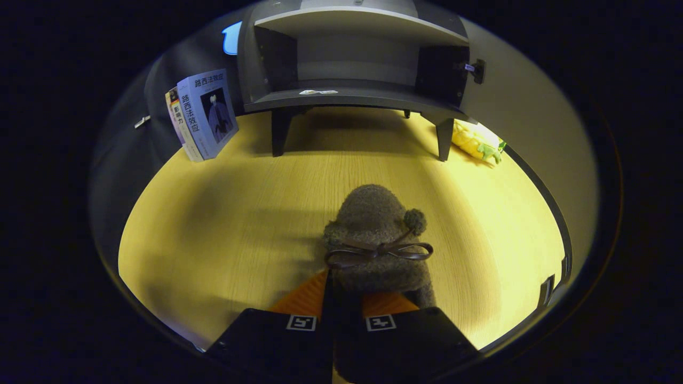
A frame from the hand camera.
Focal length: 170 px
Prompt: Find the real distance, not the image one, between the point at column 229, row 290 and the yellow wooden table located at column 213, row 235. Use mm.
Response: 90 mm

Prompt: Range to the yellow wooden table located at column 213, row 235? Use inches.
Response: 7.1 in

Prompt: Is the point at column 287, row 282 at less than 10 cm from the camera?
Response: no

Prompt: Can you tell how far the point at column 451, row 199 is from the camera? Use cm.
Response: 23.5 cm

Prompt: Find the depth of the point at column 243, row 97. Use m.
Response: 0.183 m

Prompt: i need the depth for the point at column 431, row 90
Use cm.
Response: 29.7 cm

